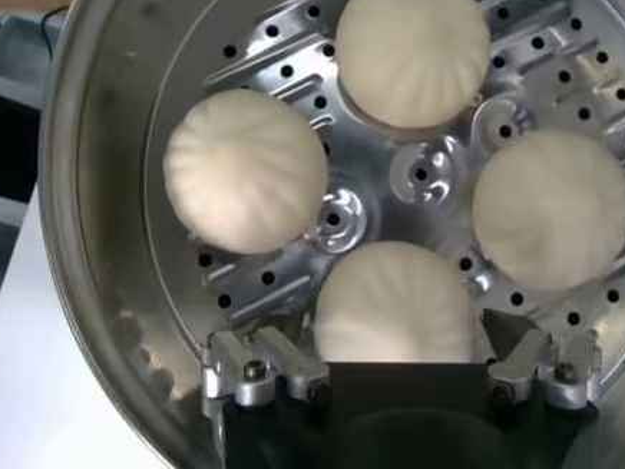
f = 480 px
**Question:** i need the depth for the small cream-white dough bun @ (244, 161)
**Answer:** approx. 19.6 centimetres

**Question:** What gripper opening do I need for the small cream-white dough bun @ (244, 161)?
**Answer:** approx. 7.0 centimetres

